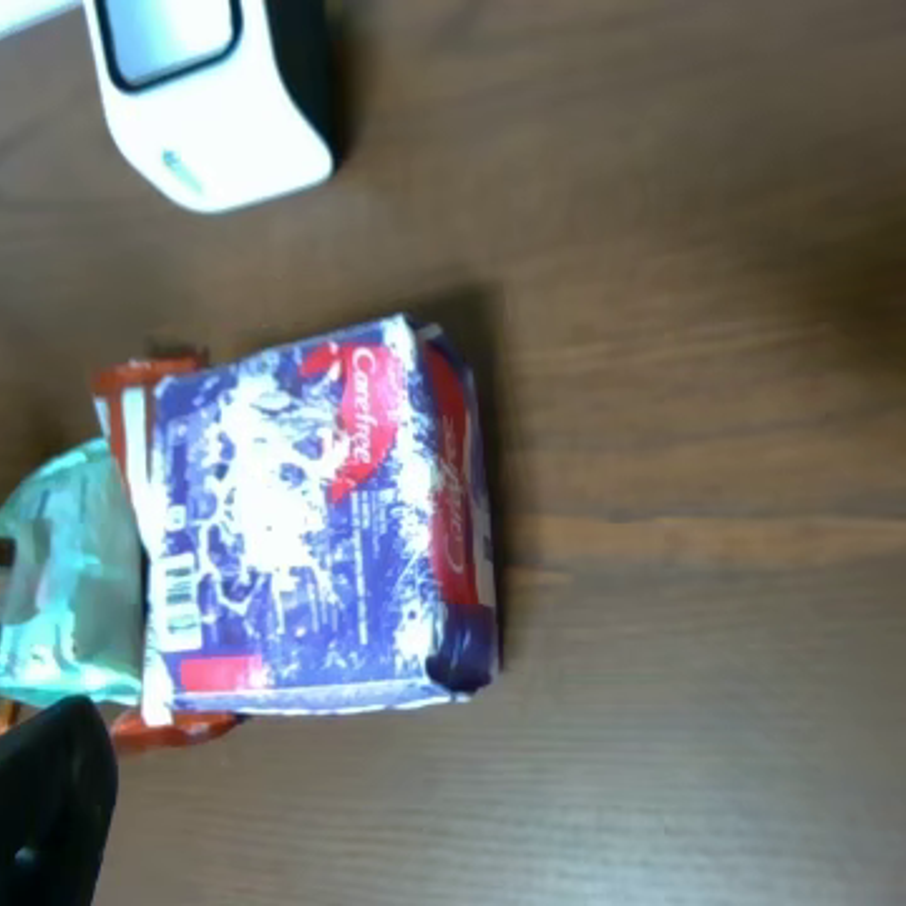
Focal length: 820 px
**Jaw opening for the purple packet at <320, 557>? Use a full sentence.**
To grasp the purple packet at <320, 557>, the gripper must open about 117 millimeters.

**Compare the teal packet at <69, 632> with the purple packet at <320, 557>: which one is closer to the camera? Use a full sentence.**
Comparing the teal packet at <69, 632> with the purple packet at <320, 557>, the nearer to the camera is the purple packet.

